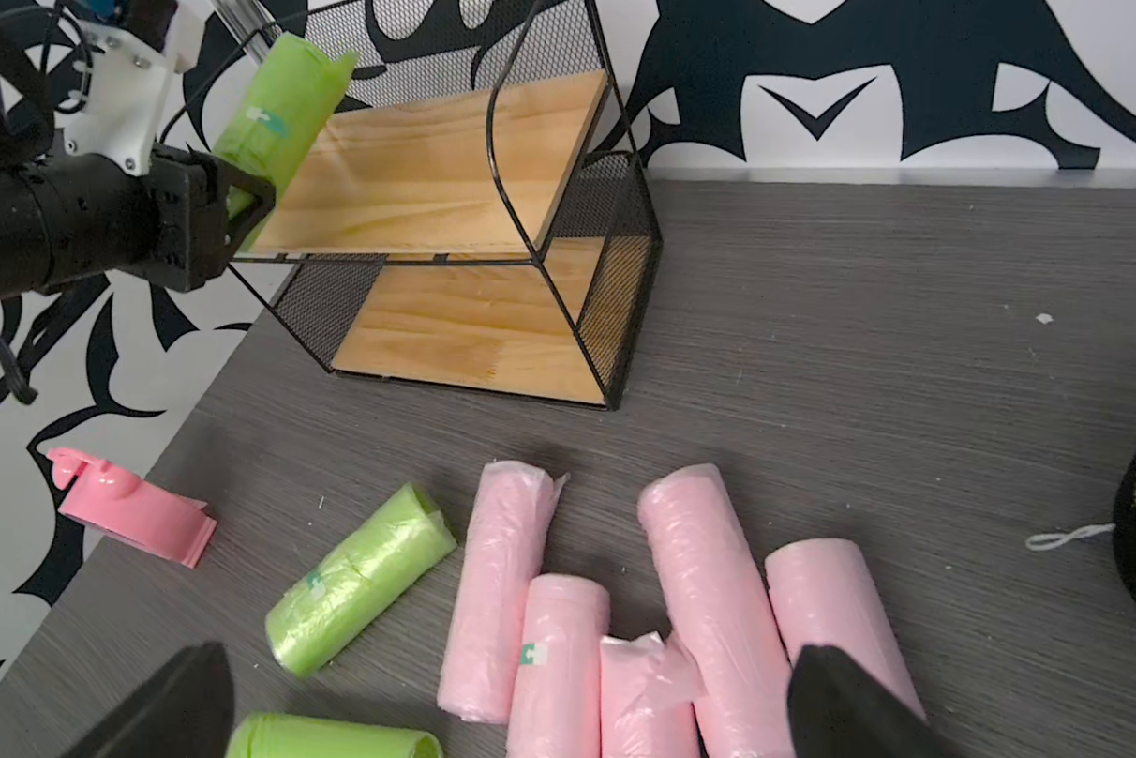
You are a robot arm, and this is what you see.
1. If the labelled pink roll at column 713, row 586 were shoved straight away from the outermost green roll at column 400, row 539, which way would it slide in the camera's view, right or left?
Right
2. If a person looks straight into the lens, is the labelled pink roll at column 713, row 586 on their left side relative to the outermost green roll at column 400, row 539?
Yes
